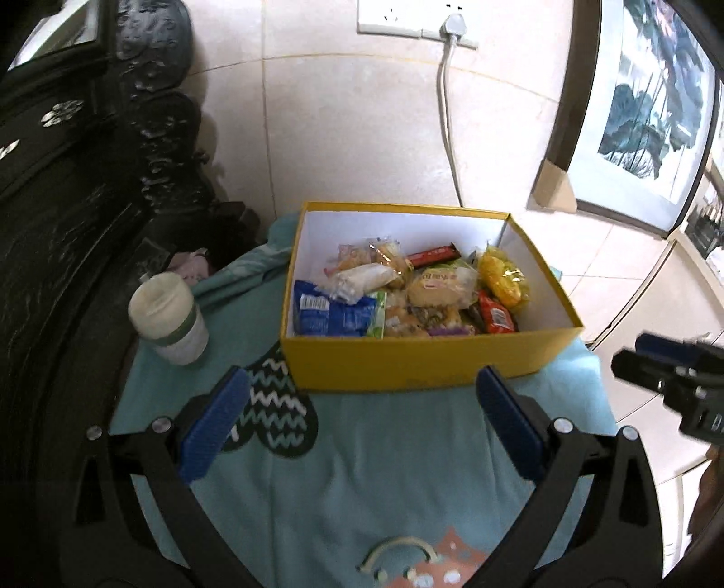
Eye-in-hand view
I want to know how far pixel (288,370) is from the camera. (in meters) Around 0.323 meters.
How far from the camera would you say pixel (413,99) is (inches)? Around 12.9 inches.
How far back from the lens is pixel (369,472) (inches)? Around 9.6 inches.
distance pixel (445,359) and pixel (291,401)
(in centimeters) Around 17.8 centimeters.
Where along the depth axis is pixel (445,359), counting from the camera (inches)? Around 9.8 inches.
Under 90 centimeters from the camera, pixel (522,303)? Yep.
